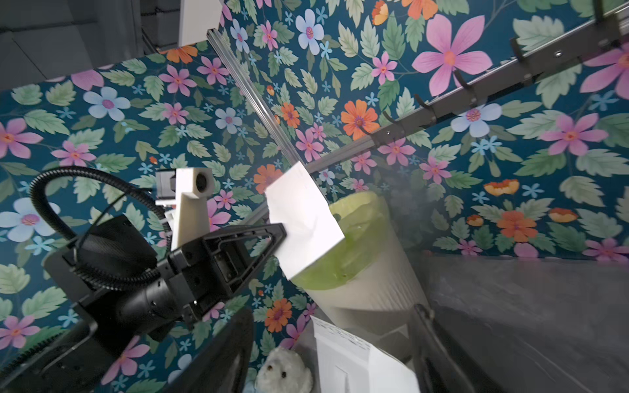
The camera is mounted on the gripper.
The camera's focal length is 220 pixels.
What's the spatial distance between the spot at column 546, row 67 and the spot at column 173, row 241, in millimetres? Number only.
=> 523
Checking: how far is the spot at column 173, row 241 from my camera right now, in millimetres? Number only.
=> 223
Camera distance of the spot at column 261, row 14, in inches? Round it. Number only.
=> 24
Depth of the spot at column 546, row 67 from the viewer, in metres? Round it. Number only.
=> 0.31
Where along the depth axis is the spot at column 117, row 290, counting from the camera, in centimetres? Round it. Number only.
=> 23
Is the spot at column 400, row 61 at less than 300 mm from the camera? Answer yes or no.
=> No.
